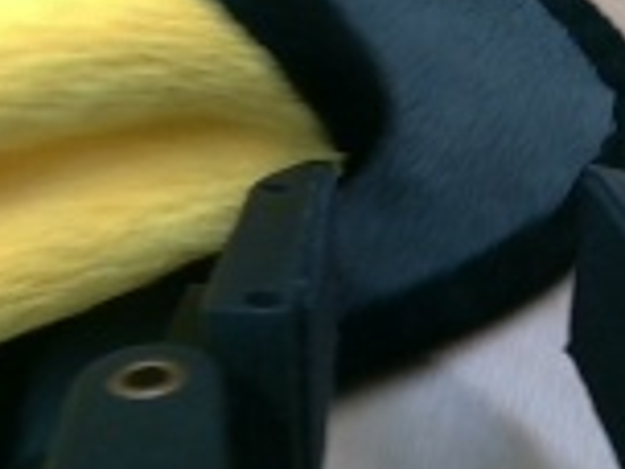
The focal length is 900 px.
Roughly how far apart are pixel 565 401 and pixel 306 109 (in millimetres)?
56

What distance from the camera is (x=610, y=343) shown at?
86mm

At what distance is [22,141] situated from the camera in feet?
0.30

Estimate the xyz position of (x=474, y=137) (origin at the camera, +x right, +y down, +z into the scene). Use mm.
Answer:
(22, -13, 117)

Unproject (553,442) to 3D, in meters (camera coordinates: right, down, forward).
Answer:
(0.033, 0.028, 0.120)

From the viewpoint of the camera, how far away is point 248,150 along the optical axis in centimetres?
10.1

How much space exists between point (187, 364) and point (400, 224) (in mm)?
51

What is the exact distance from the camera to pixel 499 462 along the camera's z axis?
4.69 inches

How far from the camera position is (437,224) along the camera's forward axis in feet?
0.38

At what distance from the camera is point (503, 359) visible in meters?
0.13

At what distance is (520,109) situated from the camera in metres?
0.12

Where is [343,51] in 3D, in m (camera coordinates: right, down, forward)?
(0.004, -0.021, 0.104)

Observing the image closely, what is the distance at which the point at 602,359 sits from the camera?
0.09m

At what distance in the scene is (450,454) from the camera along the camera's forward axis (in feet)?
0.39
